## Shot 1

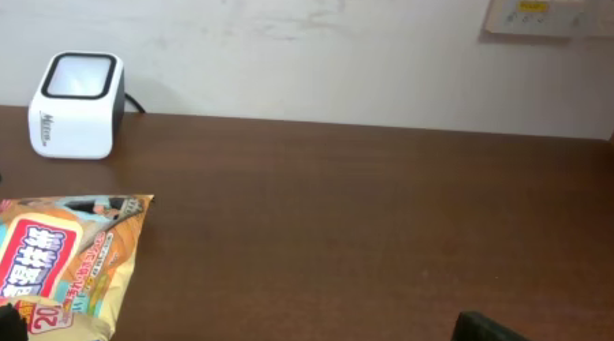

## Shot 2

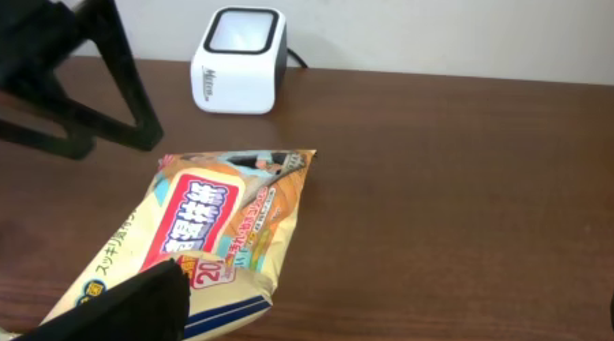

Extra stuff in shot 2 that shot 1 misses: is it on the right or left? left
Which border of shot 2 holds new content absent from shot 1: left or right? left
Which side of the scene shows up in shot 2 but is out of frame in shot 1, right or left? left
